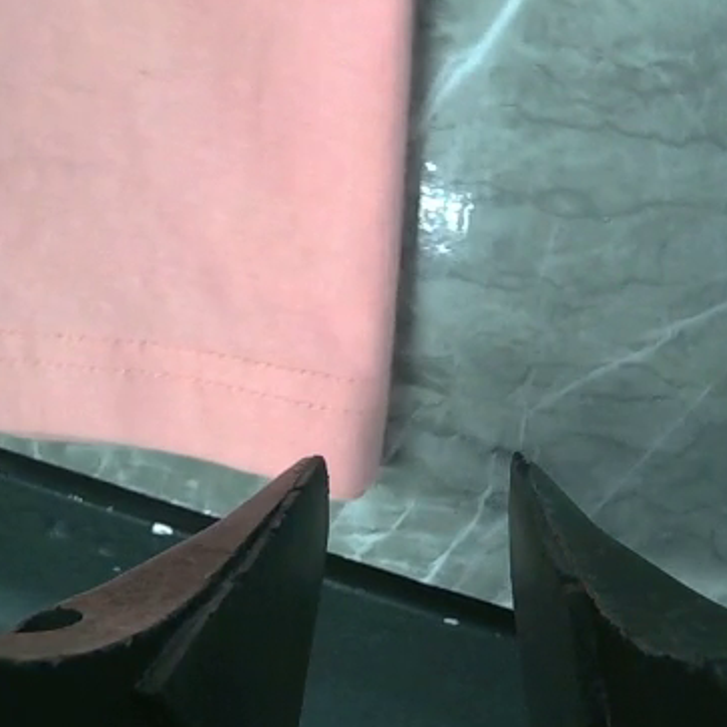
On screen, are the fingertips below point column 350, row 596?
no
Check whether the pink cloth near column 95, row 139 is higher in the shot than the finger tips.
yes
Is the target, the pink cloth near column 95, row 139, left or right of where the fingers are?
left
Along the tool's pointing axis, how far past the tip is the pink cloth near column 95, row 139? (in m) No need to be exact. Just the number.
0.06
